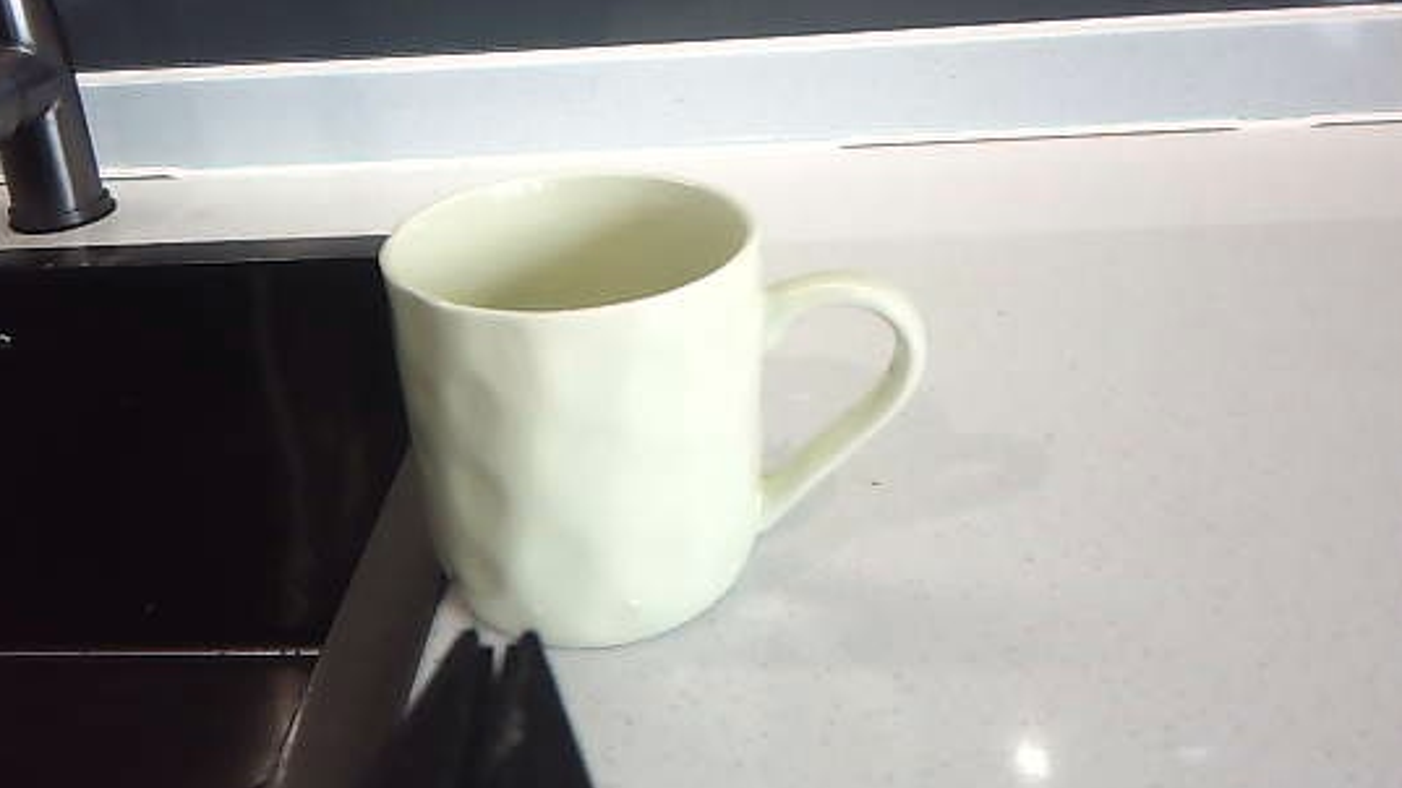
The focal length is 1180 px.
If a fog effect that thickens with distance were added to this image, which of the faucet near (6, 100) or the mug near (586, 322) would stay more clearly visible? the mug
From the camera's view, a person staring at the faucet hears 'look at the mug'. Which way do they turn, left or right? right
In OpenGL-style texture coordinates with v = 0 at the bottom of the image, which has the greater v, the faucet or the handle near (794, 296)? the faucet
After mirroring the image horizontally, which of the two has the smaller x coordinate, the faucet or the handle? the handle
